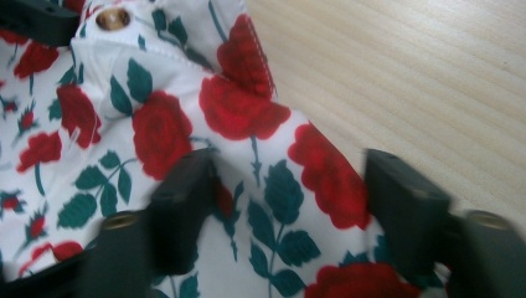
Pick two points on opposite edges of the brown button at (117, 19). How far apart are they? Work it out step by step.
Actual size ≈ 1.1 cm
Edge pixels: (96, 19), (129, 19)
Size in the image = 129 - 96 = 33 px
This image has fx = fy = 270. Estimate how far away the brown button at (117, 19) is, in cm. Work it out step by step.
Distance from the camera = focal length * actual size / size in the image = 270 * 1.1 / 33 = 9.0 cm
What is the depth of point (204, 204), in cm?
8.4
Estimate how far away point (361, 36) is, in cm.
14.1
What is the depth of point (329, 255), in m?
0.084
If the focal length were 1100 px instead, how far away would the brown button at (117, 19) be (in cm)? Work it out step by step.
Distance from the camera = focal length * actual size / size in the image = 1100 * 1.1 / 33 = 36.7 cm
